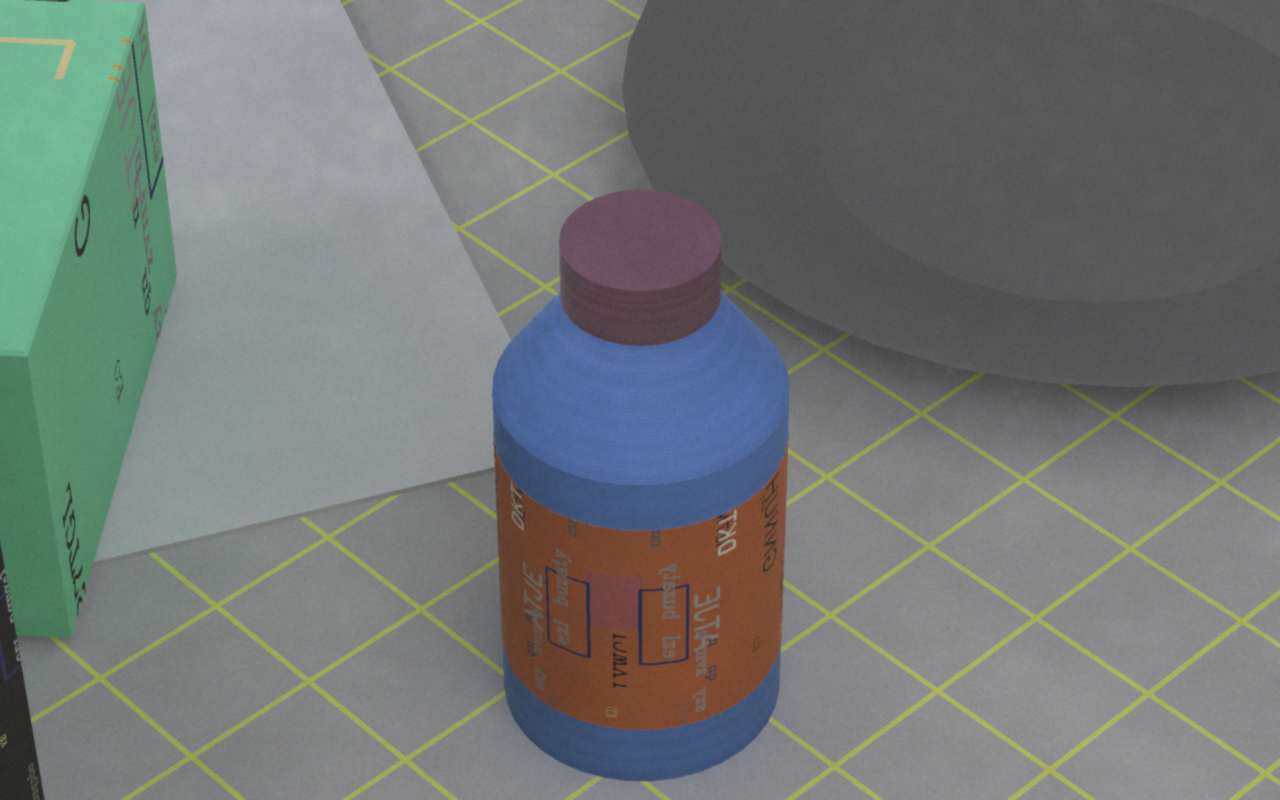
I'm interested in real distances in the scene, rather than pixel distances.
Query: distance point (742, 407) and point (1013, 360)
Result: Approx. 0.133 m
Query: distance the bottle at pixel (641, 501) and point (958, 430)
Result: Approx. 0.148 m
Query: distance point (1086, 527) and point (534, 283)
Result: Approx. 0.147 m
Query: distance point (1256, 750) and point (1079, 239)
Result: Approx. 0.162 m
Query: please estimate depth for the bottle at pixel (641, 501)
Result: Approx. 0.639 m
Query: Where along the depth axis is point (1079, 239), counting from the camera?
Result: Approx. 0.813 m
Query: Is point (534, 283) nearer than 2 m to the camera or not? (Y/N)
Result: Y
